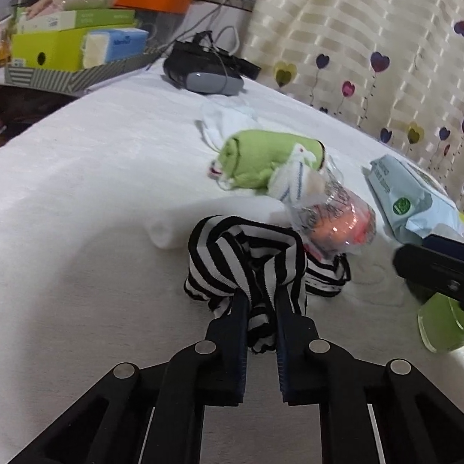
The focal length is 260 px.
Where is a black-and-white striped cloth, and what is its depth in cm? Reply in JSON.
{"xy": [242, 260], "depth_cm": 12.0}
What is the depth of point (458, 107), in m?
0.606
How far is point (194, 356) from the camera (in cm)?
7.3
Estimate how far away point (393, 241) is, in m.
0.278
